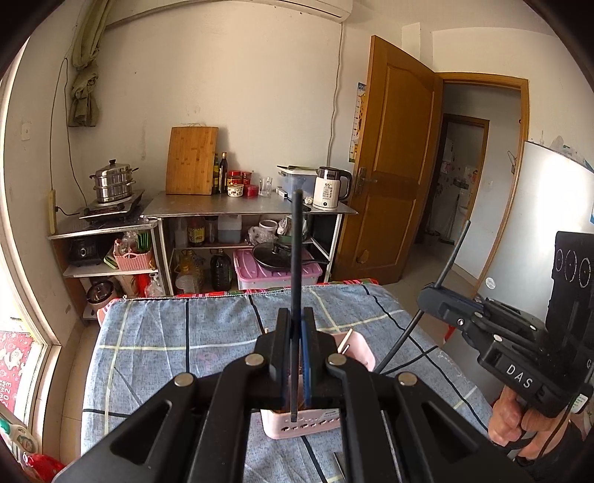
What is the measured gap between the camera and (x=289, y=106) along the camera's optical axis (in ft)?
4.279

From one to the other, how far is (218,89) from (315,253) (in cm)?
130.9

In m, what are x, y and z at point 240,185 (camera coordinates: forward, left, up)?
(1.334, 0.325, 0.431)

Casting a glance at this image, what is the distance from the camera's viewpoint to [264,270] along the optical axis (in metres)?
1.367

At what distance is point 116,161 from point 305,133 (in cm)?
130.9

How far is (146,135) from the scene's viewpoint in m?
1.073

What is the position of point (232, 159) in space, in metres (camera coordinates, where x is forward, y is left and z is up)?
(1.362, 0.399, 0.624)

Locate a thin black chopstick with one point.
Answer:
(296,260)

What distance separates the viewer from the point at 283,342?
0.296 ft

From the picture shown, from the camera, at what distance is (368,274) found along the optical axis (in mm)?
1810

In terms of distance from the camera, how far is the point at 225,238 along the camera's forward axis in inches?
57.20

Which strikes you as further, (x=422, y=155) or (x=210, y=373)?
(x=422, y=155)

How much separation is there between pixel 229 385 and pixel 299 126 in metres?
1.625

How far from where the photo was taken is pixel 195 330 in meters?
0.429

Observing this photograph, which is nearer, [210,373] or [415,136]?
[210,373]

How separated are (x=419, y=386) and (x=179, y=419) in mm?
78

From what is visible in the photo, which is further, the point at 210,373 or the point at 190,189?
the point at 190,189

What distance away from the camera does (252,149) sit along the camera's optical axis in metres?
1.375
